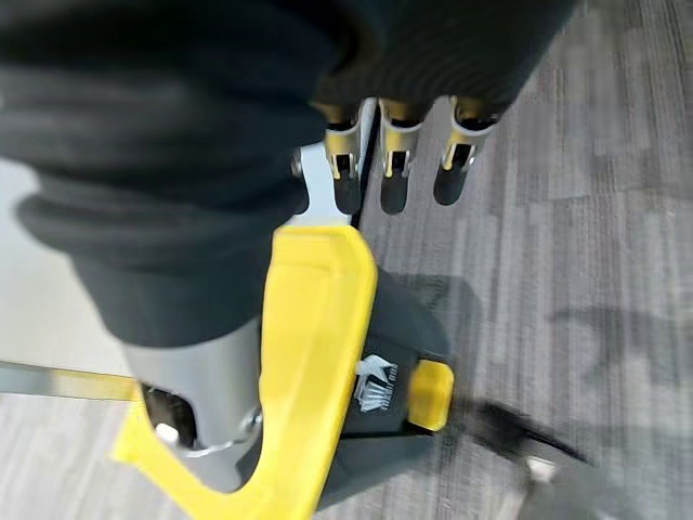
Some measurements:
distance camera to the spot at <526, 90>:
72.9cm
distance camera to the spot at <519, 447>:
52.4cm
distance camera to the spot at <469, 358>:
60.7cm
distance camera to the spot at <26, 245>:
35.6cm
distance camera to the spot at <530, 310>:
58.4cm
